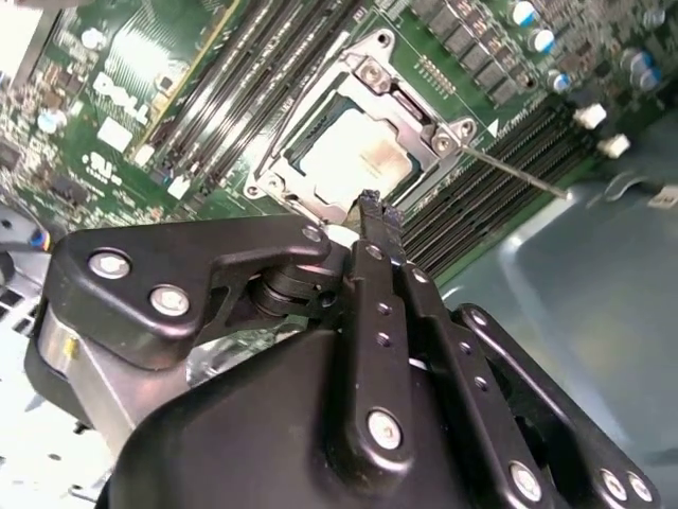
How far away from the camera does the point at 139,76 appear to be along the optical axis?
0.612 feet

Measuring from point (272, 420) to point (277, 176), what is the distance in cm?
15.7

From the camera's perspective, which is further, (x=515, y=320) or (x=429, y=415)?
(x=515, y=320)

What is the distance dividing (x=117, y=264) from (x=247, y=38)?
139mm

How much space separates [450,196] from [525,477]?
166mm

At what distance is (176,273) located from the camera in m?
0.08

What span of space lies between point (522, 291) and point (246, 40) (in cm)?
16.9

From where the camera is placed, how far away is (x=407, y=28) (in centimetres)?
17.5

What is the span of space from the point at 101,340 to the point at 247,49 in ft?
0.49

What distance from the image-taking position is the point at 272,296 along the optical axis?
0.11 m

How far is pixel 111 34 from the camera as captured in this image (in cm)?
17.7

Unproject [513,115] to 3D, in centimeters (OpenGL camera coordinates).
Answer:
(8.2, 6.4, -19.4)

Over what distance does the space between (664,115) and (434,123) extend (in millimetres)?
107

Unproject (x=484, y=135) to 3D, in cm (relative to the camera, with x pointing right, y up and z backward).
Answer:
(7.0, 5.6, -20.0)

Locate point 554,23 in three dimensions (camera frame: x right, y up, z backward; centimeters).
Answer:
(9.1, 9.6, -17.4)

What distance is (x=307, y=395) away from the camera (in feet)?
0.23

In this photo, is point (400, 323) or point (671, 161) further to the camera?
point (671, 161)

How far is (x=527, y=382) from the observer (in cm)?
10.0

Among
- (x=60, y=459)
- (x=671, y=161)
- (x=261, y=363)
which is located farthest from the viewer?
(x=60, y=459)

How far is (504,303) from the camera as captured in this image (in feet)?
0.67

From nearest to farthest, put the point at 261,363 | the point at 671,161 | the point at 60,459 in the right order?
the point at 261,363, the point at 671,161, the point at 60,459

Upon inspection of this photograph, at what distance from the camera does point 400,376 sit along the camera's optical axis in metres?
0.07
